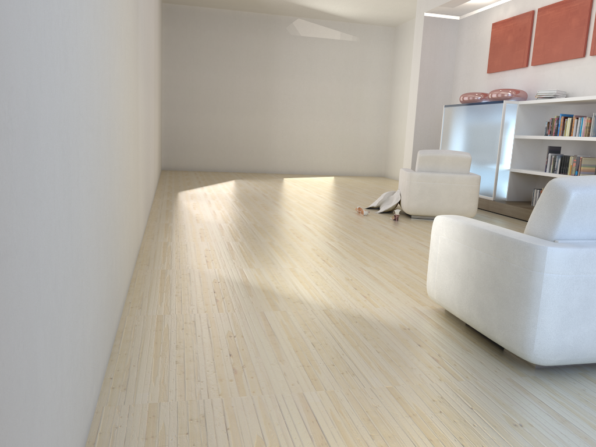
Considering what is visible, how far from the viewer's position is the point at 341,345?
242 cm

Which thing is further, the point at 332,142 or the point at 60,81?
the point at 332,142

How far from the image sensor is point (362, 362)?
225 cm

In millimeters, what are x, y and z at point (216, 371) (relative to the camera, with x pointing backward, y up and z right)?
(-2098, -600, -330)

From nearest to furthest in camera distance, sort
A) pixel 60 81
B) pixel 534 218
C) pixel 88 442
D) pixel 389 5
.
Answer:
pixel 60 81, pixel 88 442, pixel 534 218, pixel 389 5

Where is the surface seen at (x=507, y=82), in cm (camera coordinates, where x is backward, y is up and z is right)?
(-812, 222, 330)

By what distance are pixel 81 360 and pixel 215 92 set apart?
35.3ft

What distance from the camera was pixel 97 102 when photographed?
1.76 metres

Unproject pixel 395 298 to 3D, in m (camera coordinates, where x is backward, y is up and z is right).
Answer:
(-3.17, -0.46, 0.60)

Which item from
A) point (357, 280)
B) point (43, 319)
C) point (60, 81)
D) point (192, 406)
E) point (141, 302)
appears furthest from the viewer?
point (357, 280)

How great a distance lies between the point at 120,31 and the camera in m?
2.51

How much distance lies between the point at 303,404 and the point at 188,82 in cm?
1063

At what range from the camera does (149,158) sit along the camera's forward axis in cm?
559

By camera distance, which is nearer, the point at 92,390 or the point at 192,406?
the point at 92,390

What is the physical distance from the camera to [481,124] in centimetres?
763

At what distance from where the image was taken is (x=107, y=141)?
2054mm

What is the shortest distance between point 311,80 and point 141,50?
8358 millimetres

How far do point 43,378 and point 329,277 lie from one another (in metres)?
2.62

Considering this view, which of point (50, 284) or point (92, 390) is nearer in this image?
point (50, 284)

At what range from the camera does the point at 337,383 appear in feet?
6.71

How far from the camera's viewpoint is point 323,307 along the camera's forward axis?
294 cm

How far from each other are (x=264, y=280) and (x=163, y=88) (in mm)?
9075

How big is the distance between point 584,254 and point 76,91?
1940mm
